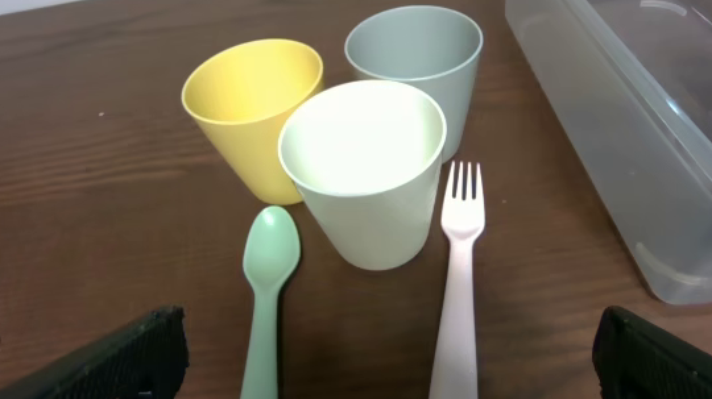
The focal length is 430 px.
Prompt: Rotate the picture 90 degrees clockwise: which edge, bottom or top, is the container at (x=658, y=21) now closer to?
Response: Bottom.

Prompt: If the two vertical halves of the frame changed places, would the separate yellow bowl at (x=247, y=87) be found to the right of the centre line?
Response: Yes.

